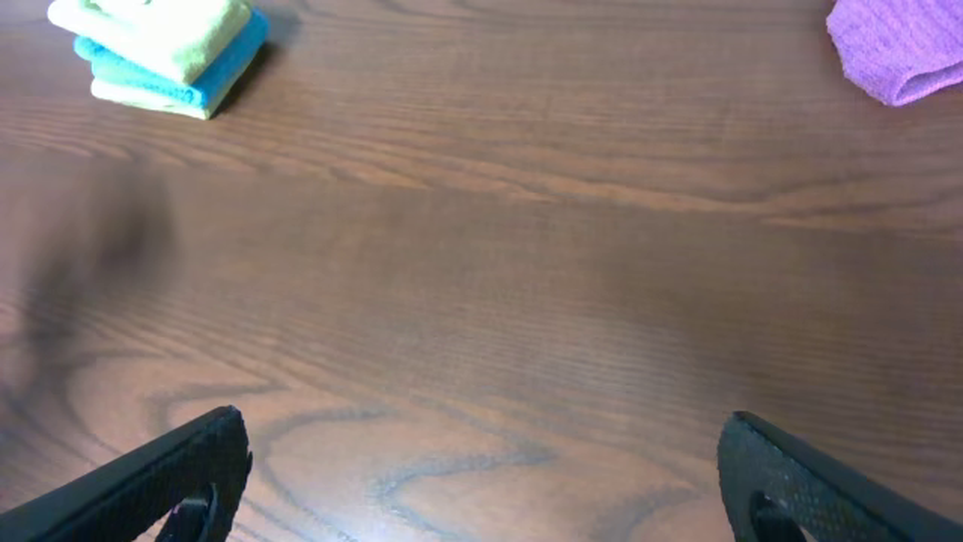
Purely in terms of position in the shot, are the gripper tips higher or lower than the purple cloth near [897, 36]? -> Lower
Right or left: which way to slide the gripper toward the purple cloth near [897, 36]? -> Right
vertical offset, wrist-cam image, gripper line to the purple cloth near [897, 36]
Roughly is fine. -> 78mm up
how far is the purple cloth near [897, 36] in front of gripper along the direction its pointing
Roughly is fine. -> About 310mm
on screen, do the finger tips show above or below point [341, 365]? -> Below
